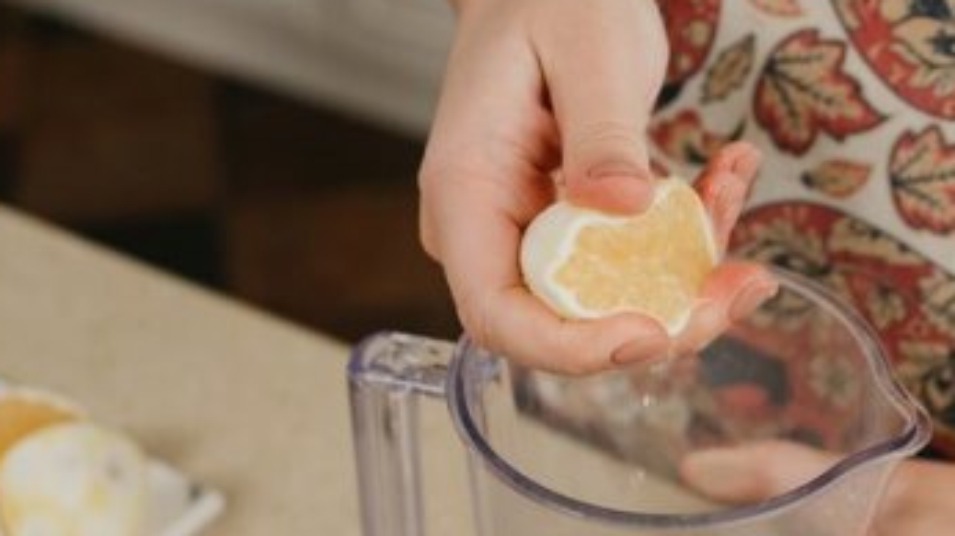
- the halved lemon at (622, 258) estimated length (meters): 0.05
- the pitcher rim at (730, 512) measured length (meters): 0.12
- range the pitcher handle at (404, 495) to the pitcher rim at (730, 512) (meters): 0.12
